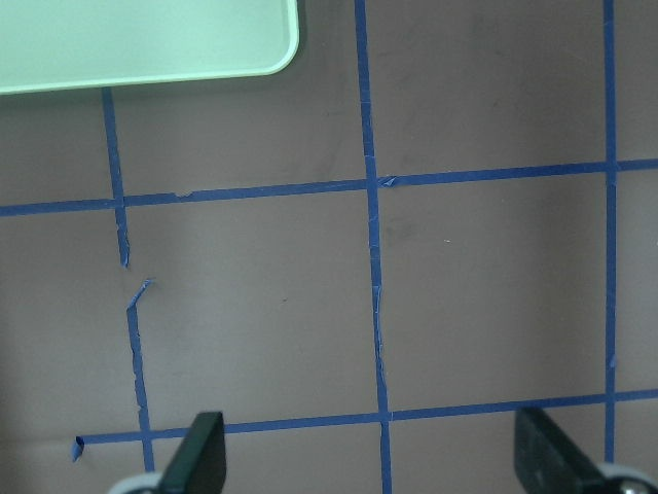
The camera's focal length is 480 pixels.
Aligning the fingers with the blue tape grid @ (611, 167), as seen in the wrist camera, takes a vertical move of 10.5 centimeters up.
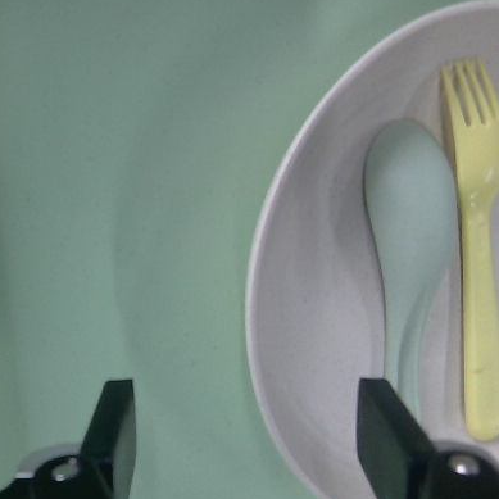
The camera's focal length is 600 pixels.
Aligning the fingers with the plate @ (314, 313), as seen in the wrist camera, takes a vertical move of 0.8 centimeters up.
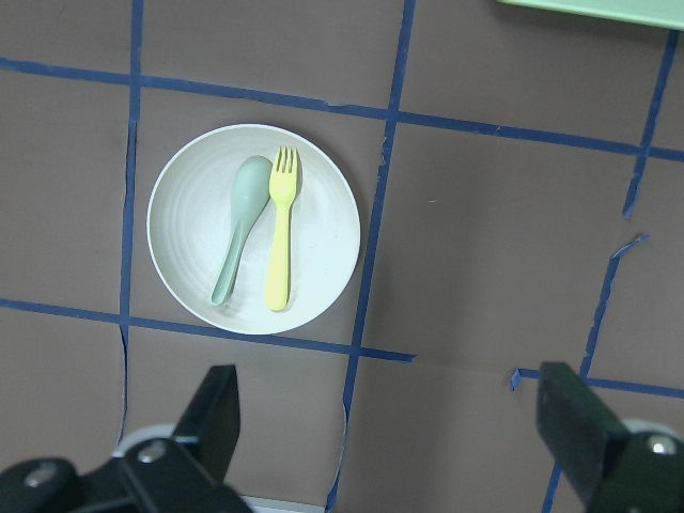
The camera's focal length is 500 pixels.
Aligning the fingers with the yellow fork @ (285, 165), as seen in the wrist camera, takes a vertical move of 5.7 centimeters up.
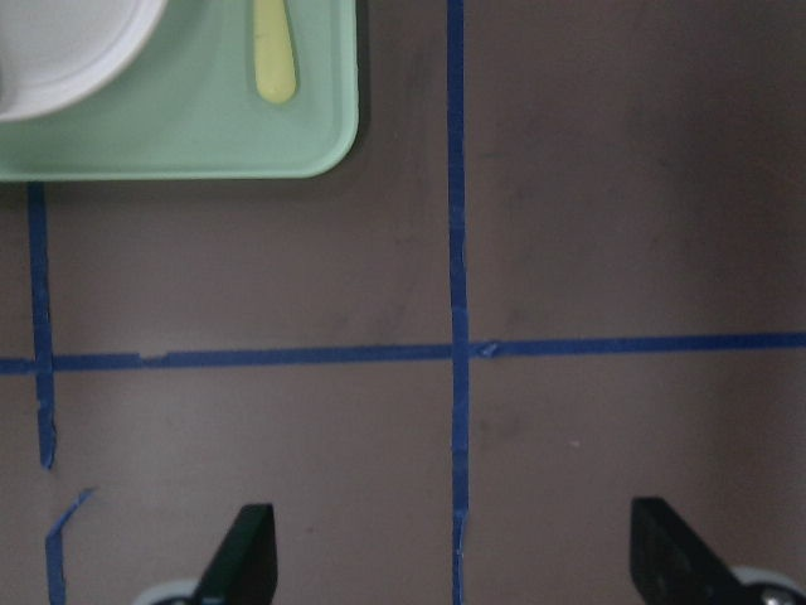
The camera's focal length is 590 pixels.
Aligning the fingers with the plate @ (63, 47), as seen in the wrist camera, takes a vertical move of 18.3 centimeters up.
